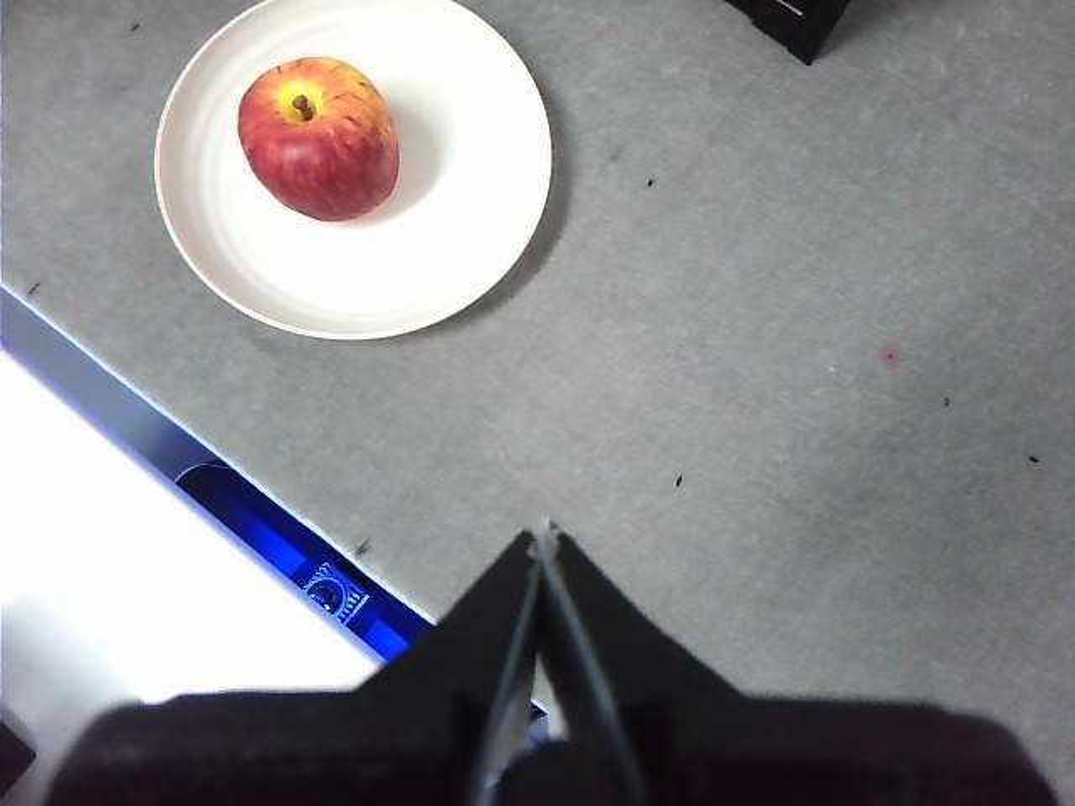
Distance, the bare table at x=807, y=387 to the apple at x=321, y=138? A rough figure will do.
27 cm

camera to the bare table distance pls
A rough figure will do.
40 cm

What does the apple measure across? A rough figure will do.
7 cm

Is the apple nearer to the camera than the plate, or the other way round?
the apple

